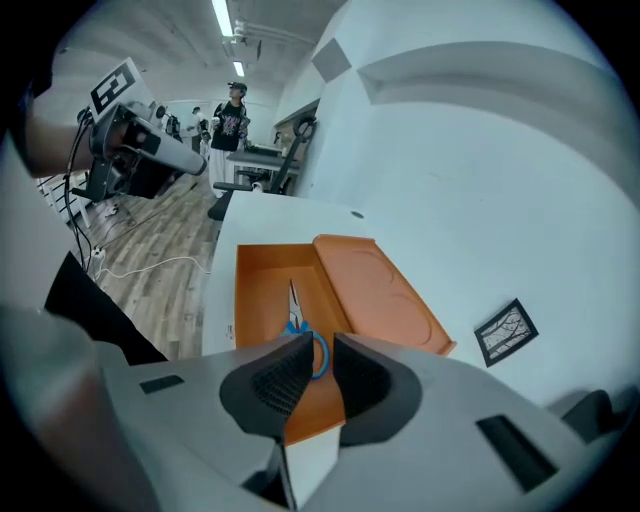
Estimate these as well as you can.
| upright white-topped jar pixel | No upright white-topped jar in view. |
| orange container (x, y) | (258, 289) |
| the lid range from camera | 23.4 centimeters. |
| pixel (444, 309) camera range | 39.9 centimeters. |
